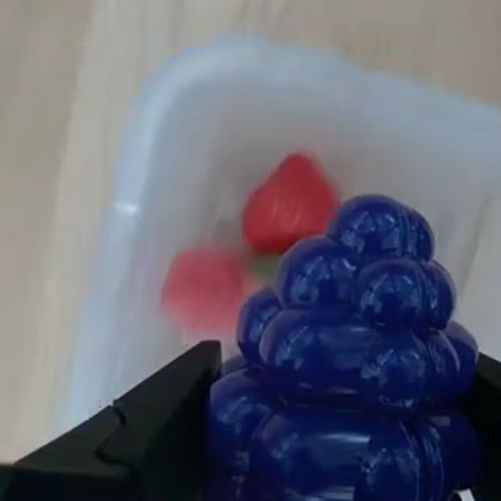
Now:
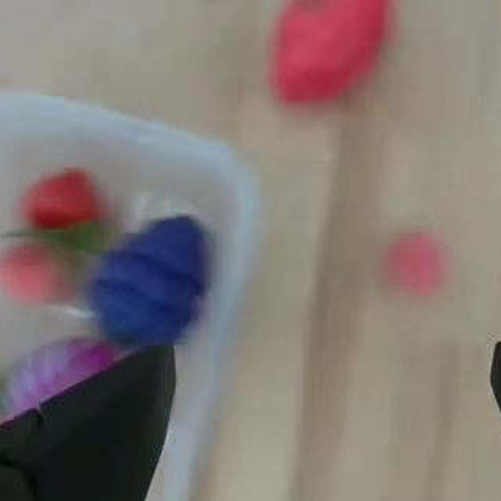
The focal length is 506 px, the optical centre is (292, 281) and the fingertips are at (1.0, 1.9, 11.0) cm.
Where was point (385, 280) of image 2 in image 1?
out of view
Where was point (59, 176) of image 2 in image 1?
[291, 166]
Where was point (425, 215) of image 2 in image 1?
out of view
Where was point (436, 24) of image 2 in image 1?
out of view
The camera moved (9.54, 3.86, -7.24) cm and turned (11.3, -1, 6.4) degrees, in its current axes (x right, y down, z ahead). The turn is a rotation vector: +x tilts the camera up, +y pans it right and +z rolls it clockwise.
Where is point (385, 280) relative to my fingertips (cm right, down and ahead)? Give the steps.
Same point in image 1: out of view, so can't triangulate
Depth ≈ 25.0 cm
Right of the camera = (x − centre x) × depth / focal length = (385 − 292) × 25.0 / 506 = 4.6 cm
Down from the camera = (y − centre y) × depth / focal length = (280 − 281) × 25.0 / 506 = 0.0 cm
From the fingertips = (right, down, depth) − fingertips = (4.6, 0.0, 25.0) − (1.0, 1.9, 11.0) = (3.6, -1.9, 14.0) cm
If I closed now, would that point be between the fingertips? no
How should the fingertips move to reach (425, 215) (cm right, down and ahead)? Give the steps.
Same point in image 1: out of view, so can't triangulate
Depth ≈ 25.2 cm
Right of the camera = (x − centre x) × depth / focal length = (425 − 292) × 25.2 / 506 = 6.6 cm
Down from the camera = (y − centre y) × depth / focal length = (215 − 281) × 25.2 / 506 = -3.3 cm
From the fingertips = (right, down, depth) − fingertips = (6.6, -3.3, 25.2) − (1.0, 1.9, 11.0) = (5.6, -5.2, 14.2) cm
If I closed now, would that point be between the fingertips? no
